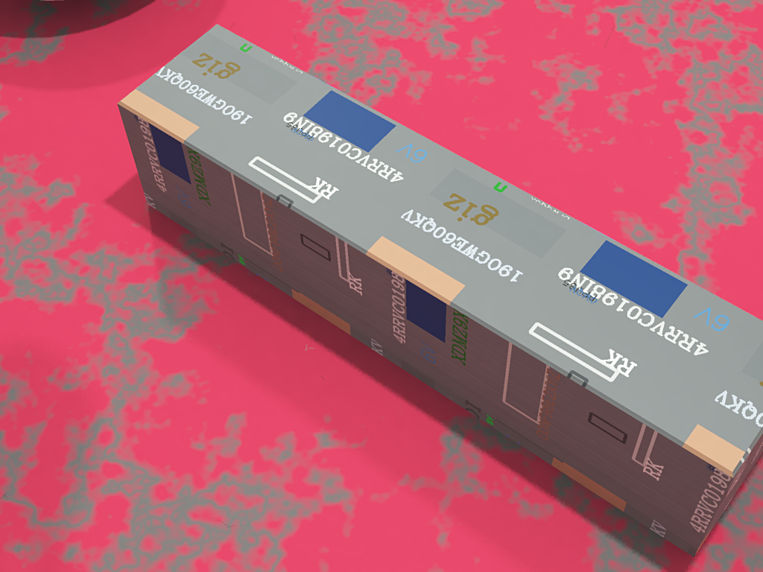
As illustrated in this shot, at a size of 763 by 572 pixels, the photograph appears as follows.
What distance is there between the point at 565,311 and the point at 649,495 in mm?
51

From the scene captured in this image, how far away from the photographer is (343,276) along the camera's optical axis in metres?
0.31

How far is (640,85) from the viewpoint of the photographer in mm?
395

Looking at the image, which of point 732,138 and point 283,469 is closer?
point 283,469

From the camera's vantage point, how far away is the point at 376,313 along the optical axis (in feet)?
1.03

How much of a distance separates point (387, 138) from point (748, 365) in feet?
0.38

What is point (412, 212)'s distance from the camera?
0.30 meters

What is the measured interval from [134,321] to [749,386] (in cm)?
17.8

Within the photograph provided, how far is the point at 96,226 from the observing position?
14.34 inches

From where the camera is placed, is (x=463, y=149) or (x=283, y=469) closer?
(x=283, y=469)

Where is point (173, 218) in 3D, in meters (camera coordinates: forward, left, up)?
(0.362, 0.066, 0.022)

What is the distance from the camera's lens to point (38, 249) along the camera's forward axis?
1.179 ft

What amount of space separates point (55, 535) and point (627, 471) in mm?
151

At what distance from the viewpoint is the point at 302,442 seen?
1.037 ft

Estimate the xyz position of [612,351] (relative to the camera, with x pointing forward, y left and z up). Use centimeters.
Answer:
(27.6, -5.6, -1.6)

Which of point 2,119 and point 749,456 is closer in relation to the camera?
point 749,456

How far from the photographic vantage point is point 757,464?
308 millimetres
